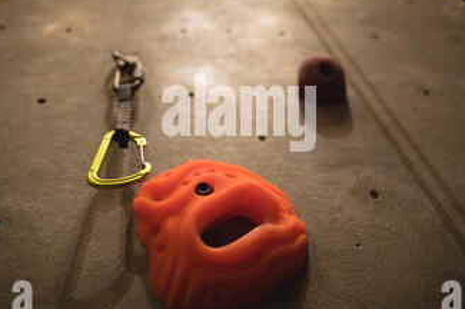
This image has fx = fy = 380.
The orange climbing hold located at [206, 213] appears at a camera distance of 40 centimetres.
Seen from the camera, the spot at pixel [261, 199] lies at a depth of 42 centimetres.
The spot at pixel [241, 56] is farther from the camera than the spot at pixel [258, 251] by 33 centimetres.
The spot at pixel [261, 199] lies at a distance from the orange climbing hold located at [206, 213] of about 6 centimetres.
Along the camera's viewing axis, the spot at pixel [35, 108] is 56 centimetres out.
The vector from the spot at pixel [241, 56] to the spot at pixel [35, 108] has a length of 36 centimetres.
